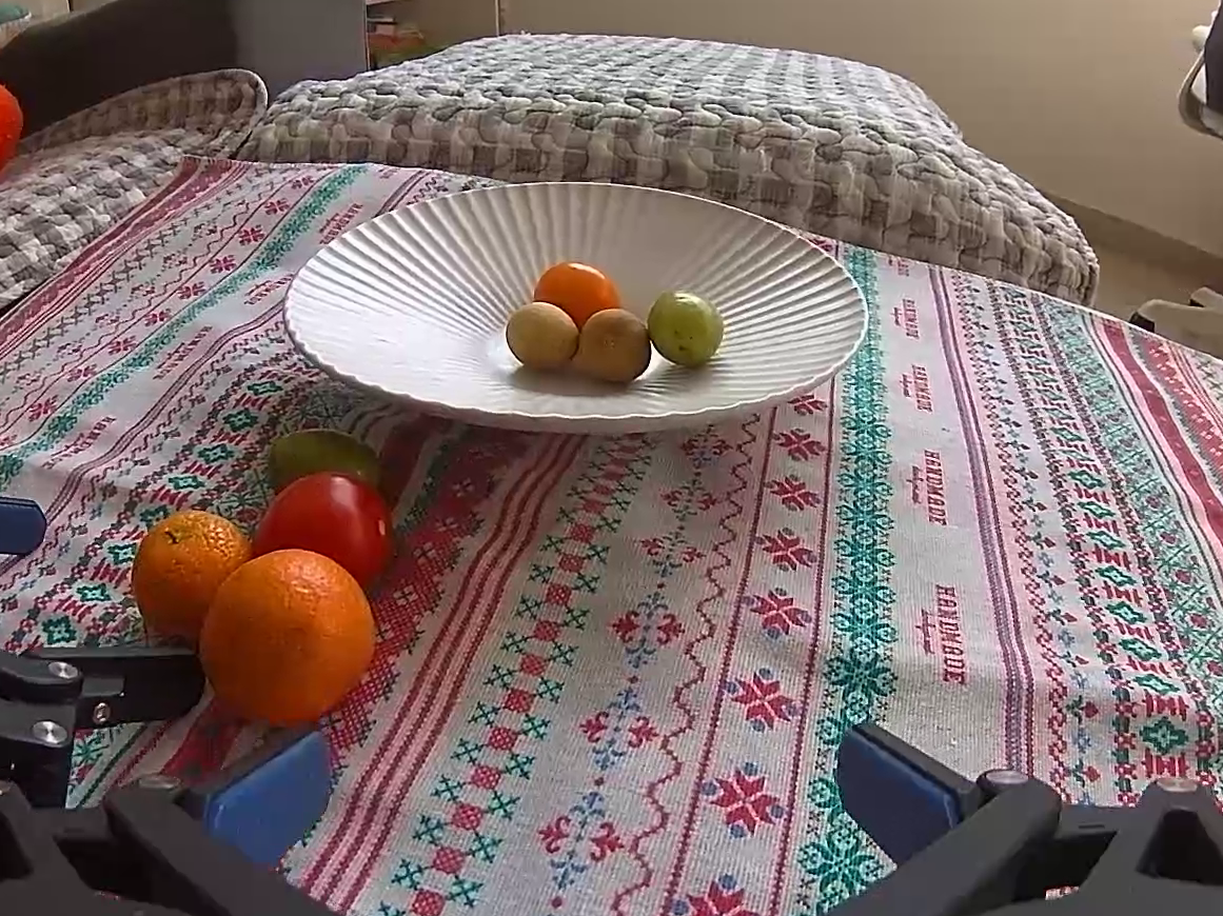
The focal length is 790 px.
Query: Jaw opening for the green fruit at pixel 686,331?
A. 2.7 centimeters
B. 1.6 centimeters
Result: A. 2.7 centimeters
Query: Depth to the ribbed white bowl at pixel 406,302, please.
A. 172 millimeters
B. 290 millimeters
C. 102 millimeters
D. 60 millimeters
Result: B. 290 millimeters
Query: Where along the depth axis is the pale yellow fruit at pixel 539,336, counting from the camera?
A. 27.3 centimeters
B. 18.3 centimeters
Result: A. 27.3 centimeters
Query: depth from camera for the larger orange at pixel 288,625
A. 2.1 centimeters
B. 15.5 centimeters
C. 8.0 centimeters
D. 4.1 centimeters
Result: B. 15.5 centimeters
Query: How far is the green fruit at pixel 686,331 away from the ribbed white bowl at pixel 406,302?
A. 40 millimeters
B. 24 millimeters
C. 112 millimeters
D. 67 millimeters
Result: C. 112 millimeters
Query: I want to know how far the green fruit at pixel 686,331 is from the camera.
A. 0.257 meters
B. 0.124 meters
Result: A. 0.257 meters
